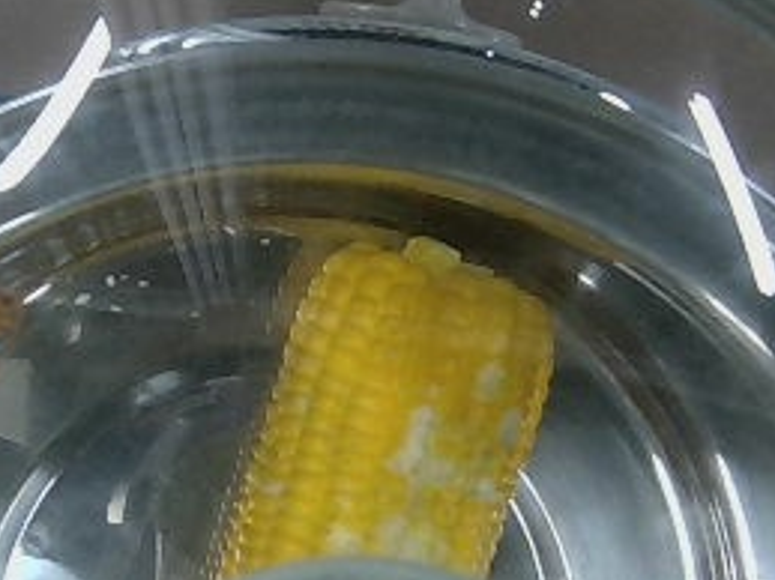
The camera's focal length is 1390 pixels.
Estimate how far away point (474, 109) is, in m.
0.203
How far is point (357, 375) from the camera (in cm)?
25.5
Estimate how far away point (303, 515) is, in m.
0.259
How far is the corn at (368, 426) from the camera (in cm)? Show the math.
True size ≈ 5.0 cm
Edge pixels: (269, 393), (518, 477)
Apparent size = √((518 − 269)² + (477 − 393)²) = 263 px
Depth = focal length × true size / apparent size = 1390 × 5.0 / 263 = 26.4 cm
